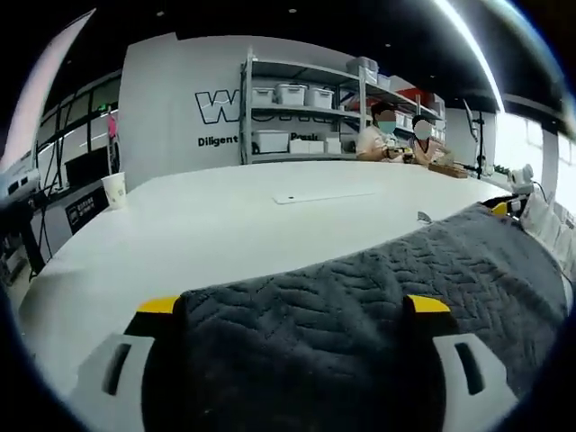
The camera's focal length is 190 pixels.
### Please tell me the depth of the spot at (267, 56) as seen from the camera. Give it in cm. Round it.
about 202 centimetres

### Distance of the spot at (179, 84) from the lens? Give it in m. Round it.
about 1.70 metres

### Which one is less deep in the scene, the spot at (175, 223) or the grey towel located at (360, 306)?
the grey towel located at (360, 306)

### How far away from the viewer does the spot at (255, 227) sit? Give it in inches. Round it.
about 10 inches

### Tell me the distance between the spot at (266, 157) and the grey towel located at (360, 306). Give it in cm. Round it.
about 214 centimetres

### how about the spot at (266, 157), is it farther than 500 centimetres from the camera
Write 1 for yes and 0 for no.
0

